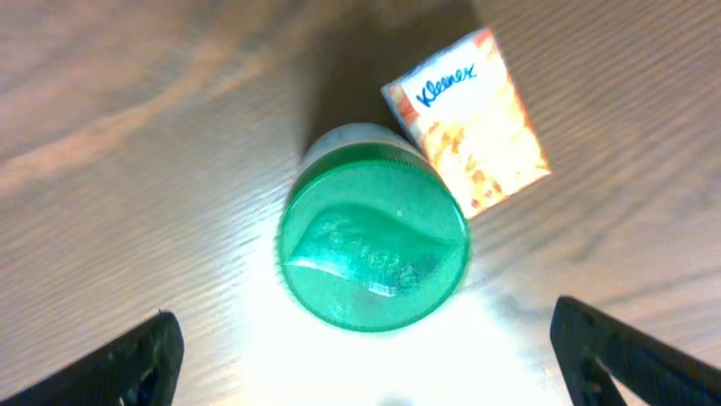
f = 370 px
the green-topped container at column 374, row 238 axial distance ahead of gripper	29 millimeters
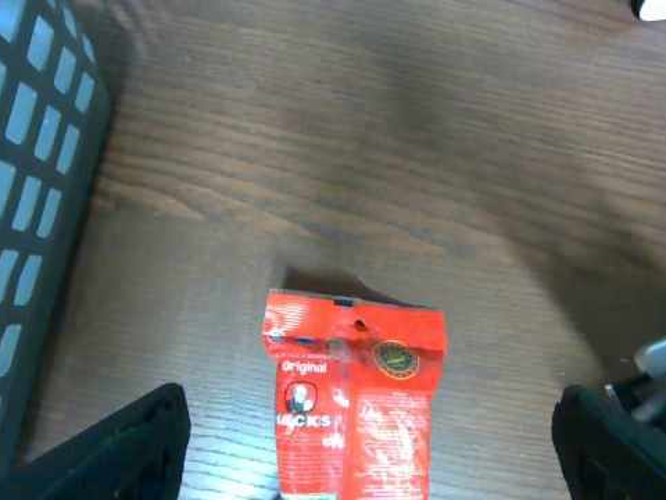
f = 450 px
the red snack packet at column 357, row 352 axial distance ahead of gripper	134 millimeters
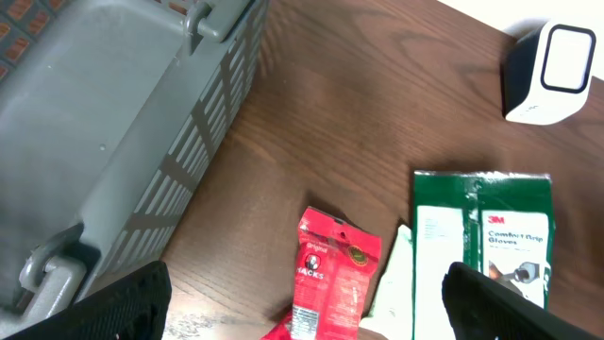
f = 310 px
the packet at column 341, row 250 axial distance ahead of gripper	206 millimeters
